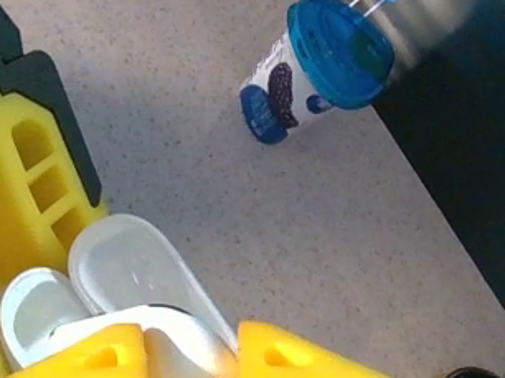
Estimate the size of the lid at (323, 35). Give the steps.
True span ≈ 9.4 cm
Edge pixels: (293, 5), (378, 90)
Apparent span = √((378 − 293)² + (90 − 5)²) = 120 px
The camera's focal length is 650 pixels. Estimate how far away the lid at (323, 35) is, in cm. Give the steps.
Distance = focal length × true span / apparent span = 650 × 9.4 / 120 = 50.9 cm
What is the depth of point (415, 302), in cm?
55.3
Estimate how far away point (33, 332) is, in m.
0.126
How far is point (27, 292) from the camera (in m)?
0.129
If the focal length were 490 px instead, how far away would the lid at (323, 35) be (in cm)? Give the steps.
Distance = focal length × true span / apparent span = 490 × 9.4 / 120 = 38.4 cm
